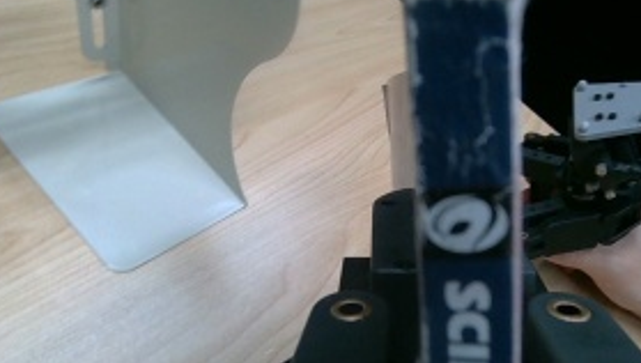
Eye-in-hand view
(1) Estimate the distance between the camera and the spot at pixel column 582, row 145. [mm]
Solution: 284
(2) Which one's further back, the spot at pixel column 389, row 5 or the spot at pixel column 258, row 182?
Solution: spot at pixel column 389, row 5
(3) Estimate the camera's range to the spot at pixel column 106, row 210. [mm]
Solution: 290
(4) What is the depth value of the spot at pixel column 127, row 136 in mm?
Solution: 326
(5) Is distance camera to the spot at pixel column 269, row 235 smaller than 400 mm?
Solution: Yes.
